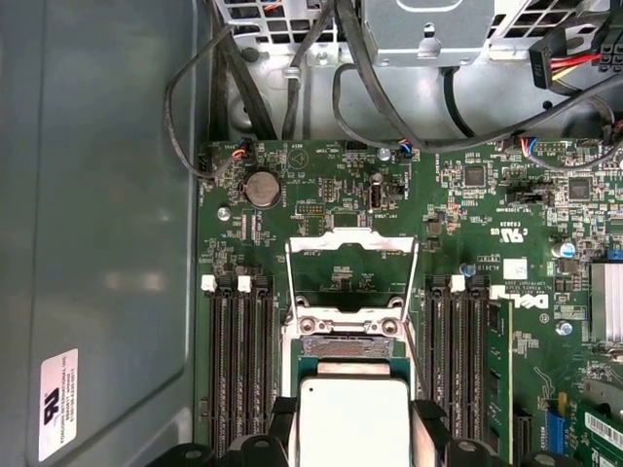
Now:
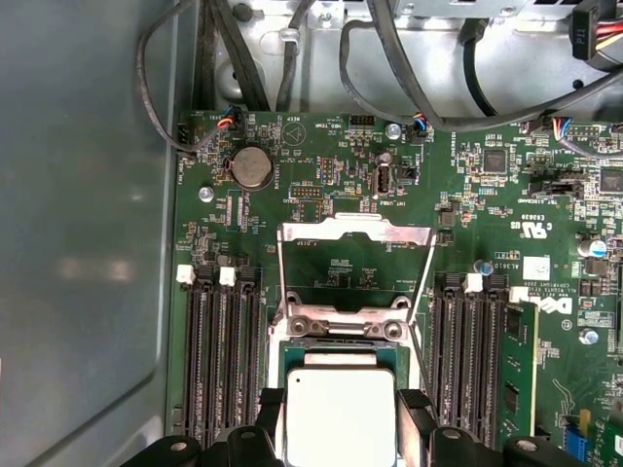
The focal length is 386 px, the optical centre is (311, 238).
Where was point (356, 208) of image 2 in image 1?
[354, 221]
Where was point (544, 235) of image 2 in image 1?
[521, 240]
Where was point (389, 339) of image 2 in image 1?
[387, 334]
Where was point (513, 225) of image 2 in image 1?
[493, 231]
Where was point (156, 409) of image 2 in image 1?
[185, 401]
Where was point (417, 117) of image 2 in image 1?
[402, 142]
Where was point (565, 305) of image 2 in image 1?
[542, 301]
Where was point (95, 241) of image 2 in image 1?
[137, 257]
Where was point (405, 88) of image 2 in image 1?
[389, 120]
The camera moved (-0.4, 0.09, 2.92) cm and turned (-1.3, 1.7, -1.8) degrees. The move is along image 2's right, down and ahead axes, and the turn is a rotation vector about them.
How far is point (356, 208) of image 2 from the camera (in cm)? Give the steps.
Match in image 1: (354, 221)
Lens distortion: small
Without the rotation = (354, 221) rotated by (1.3, -1.7, 1.8) degrees = (343, 213)
Parallax in x = 343 - 356 = -13 px
Pixels from centre = 343 - 311 = 32 px
Depth = (focal length * move right - pixels from centre * move ahead) / parallax = (386 * (-0.4) - 32 * 2.92) / (-13) = (-154.4 - 93.44) / (-13) = -247.84 / (-13) = 19.1 cm
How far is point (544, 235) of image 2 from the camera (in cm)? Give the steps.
Match in image 1: (521, 240)
Lens distortion: small
Without the rotation = (521, 240) rotated by (1.3, -1.7, 1.8) degrees = (506, 238)
Parallax in x = 506 - 544 = -38 px
Pixels from centre = 506 - 311 = 195 px
Depth = (focal length * move right - pixels from centre * move ahead) / parallax = (386 * (-0.4) - 195 * 2.92) / (-38) = (-154.4 - 569.4) / (-38) = -723.8 / (-38) = 19.0 cm
